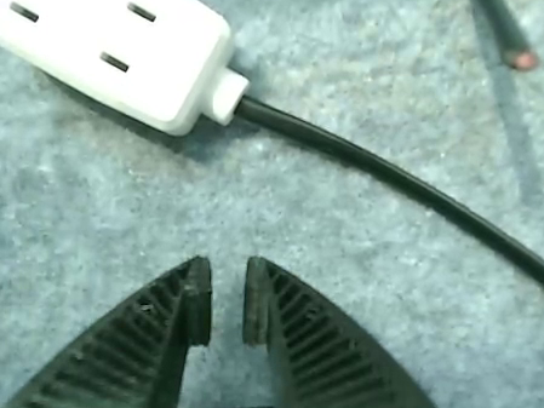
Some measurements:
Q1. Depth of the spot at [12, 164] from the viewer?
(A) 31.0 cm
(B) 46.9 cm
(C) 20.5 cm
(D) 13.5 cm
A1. D

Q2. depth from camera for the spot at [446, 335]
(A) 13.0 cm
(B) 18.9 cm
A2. A

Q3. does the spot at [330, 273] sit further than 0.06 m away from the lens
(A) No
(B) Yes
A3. B

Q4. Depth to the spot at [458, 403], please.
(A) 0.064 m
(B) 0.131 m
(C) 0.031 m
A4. B

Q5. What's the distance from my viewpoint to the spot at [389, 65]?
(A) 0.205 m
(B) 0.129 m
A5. B

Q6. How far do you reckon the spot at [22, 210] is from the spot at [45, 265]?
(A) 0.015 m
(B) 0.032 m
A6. A

